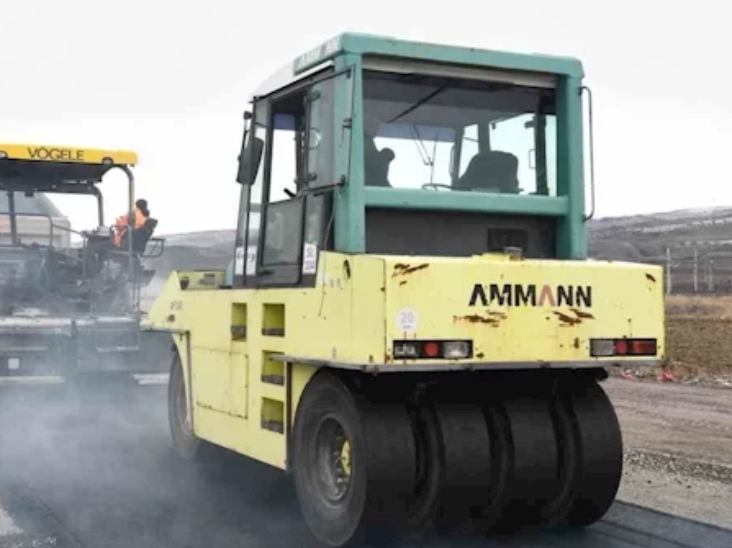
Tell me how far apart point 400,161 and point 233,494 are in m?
2.43

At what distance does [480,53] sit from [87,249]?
686 cm

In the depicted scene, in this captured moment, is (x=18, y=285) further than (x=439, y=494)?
Yes

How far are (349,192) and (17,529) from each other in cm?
258

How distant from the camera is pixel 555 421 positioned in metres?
5.62

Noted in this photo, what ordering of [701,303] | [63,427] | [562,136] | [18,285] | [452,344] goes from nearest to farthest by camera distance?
[452,344] < [562,136] < [63,427] < [18,285] < [701,303]

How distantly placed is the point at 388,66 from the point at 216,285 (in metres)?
2.46

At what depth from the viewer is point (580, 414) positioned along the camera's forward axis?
222 inches

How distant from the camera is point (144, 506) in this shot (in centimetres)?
616

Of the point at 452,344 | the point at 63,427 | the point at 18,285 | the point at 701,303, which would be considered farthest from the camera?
the point at 701,303

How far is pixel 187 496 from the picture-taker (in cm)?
649

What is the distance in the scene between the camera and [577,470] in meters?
5.56

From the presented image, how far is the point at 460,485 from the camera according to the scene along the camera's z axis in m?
5.17

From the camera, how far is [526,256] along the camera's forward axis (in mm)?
5916

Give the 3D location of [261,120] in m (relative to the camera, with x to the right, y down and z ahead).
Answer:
(-0.64, -0.94, 6.37)

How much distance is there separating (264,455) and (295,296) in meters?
1.06

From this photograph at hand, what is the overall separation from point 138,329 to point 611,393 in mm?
6254

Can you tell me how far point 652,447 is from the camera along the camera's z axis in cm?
895

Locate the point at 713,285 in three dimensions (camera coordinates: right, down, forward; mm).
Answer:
(17390, 594, 54677)

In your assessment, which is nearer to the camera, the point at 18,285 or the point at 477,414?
the point at 477,414

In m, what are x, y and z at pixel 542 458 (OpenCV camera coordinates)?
(0.90, 0.94, 5.43)

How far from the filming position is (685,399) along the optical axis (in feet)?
41.4

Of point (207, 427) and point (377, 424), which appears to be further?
point (207, 427)
